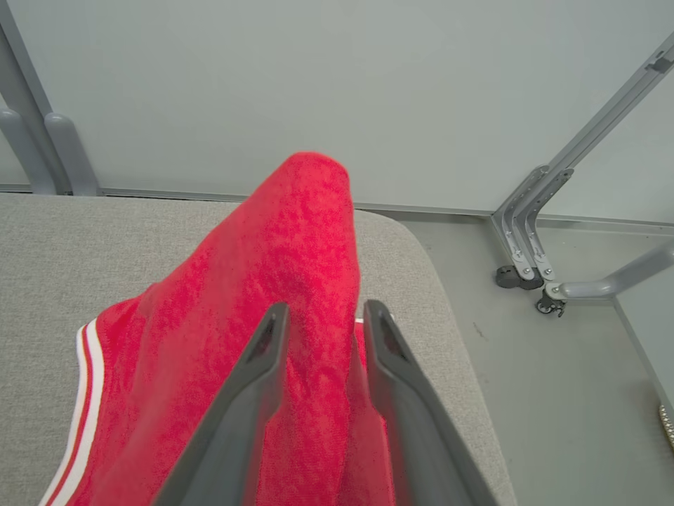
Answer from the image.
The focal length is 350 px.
**Depth order question: does pixel (x=162, y=133) come after pixel (x=485, y=208) going away from the camera? Format: JSON**
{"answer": false}

**How do pixel (x=142, y=127) and pixel (x=114, y=229) compare, which is closer to the camera? Format: JSON**
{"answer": "pixel (x=114, y=229)"}

**distance pixel (x=142, y=127) and pixel (x=485, y=208)
(in cm) No need to be exact. Format: JSON**
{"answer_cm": 79}

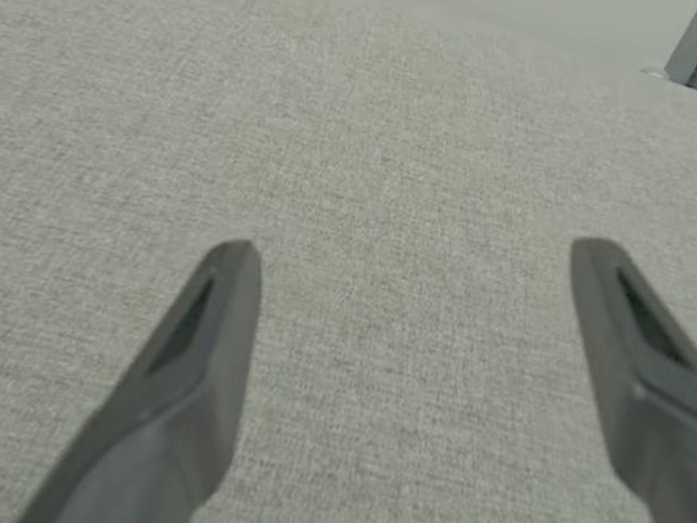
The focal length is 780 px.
**Depth order question: does pixel (x=452, y=303) come after pixel (x=377, y=475) going away from the camera? Format: JSON**
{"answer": true}

**How do pixel (x=484, y=233) and pixel (x=85, y=254) compare, which is closer to the camera? Format: JSON**
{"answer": "pixel (x=85, y=254)"}

**distance pixel (x=85, y=254) and pixel (x=552, y=85)
(in cm) No need to be exact. Format: JSON**
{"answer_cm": 24}

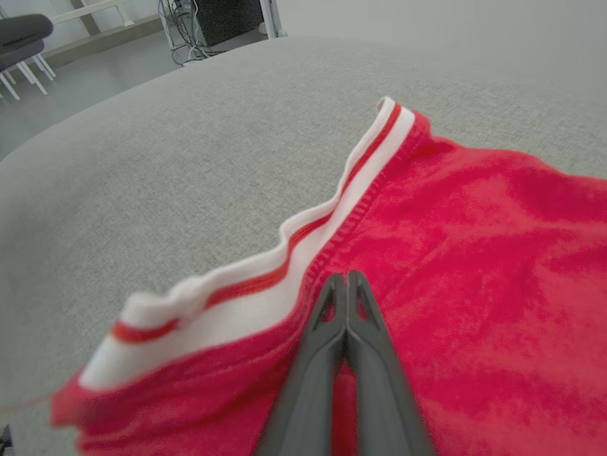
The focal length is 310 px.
**Depth order question: does pixel (x=492, y=23) come after pixel (x=572, y=24) going away from the camera? Format: JSON**
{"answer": true}

**How do pixel (x=599, y=29) and pixel (x=557, y=66) compare, which is closer to the camera? Format: JSON**
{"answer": "pixel (x=599, y=29)"}

**distance pixel (x=492, y=23) and pixel (x=602, y=76)
(in cm) No need to be exact. Format: JSON**
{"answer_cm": 23}

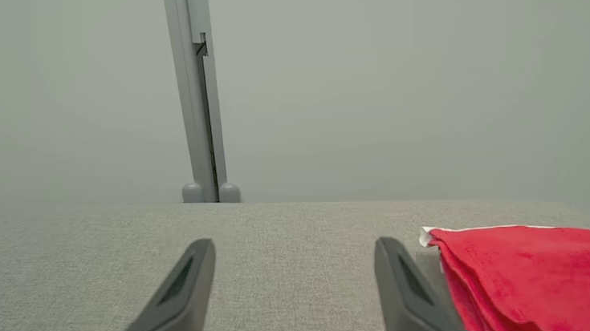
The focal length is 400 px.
**Depth order question: does pixel (x=277, y=304) come after pixel (x=470, y=311) going away from the camera? Format: JSON**
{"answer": true}

**distance pixel (x=277, y=304) and pixel (x=470, y=311)
(in cm) No need to be exact. Format: JSON**
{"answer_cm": 12}

